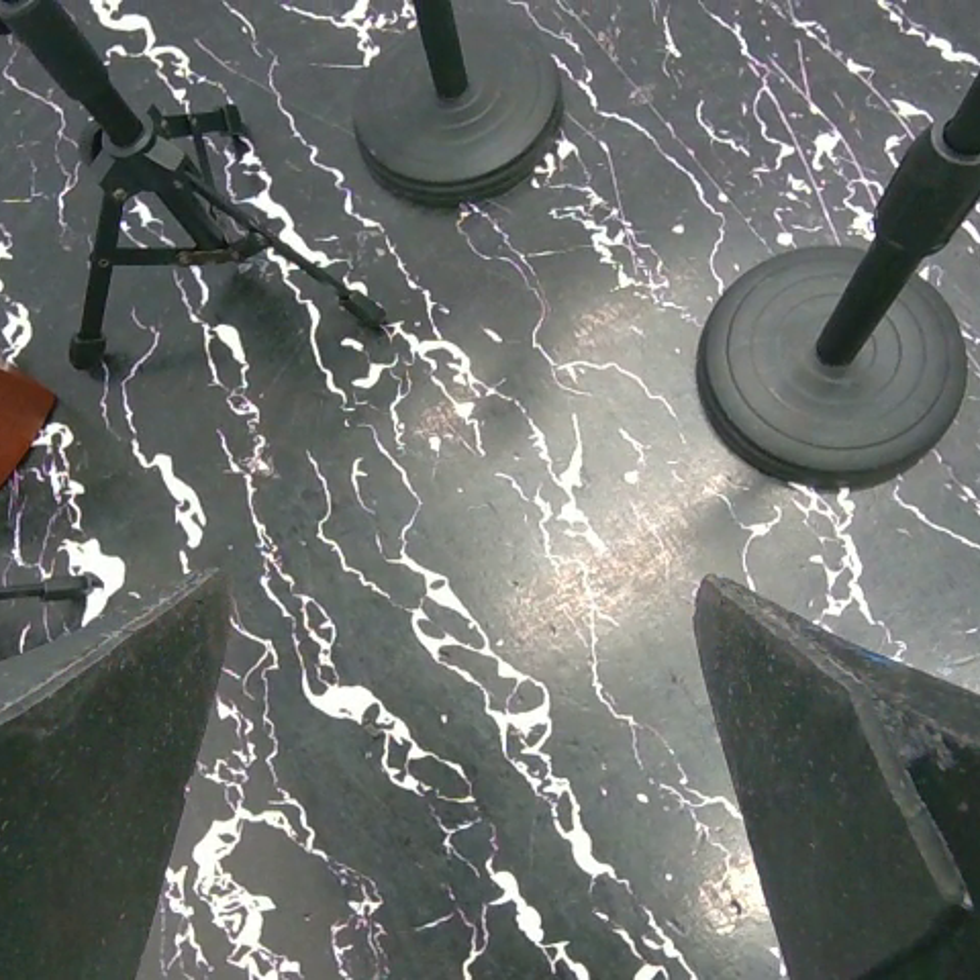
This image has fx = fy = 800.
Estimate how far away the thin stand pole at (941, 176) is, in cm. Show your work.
Real span ≈ 2.3 cm
Opposite edges: (908, 153), (977, 201)
Apparent span = √((977 - 908)² + (201 - 153)²) = 84 px
Depth = focal length · real span / apparent span = 800 · 2.3 / 84 = 21.9 cm
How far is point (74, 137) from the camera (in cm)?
45.9
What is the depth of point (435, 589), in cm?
35.2
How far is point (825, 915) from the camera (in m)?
0.097
